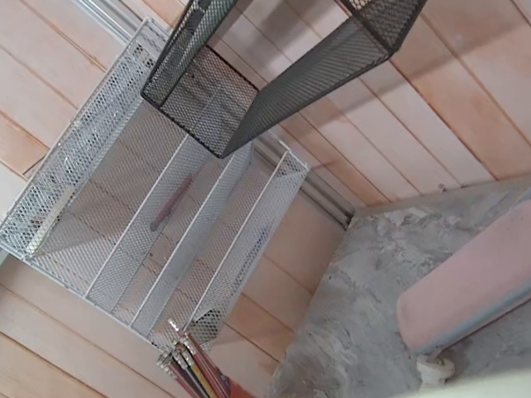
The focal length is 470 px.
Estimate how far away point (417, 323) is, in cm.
47.9
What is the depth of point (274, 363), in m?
0.791
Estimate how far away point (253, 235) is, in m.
0.695
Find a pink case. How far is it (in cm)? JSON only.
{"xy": [527, 251], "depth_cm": 41.5}
